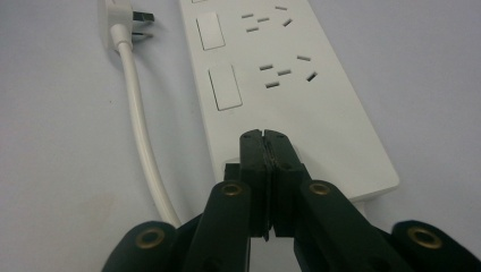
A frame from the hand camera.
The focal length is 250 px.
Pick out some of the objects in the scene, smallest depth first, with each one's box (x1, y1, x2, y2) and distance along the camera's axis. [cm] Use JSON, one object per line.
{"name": "white power strip", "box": [180, 0, 399, 201], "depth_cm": 14.6}
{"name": "white power plug", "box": [98, 0, 180, 228], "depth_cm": 15.9}

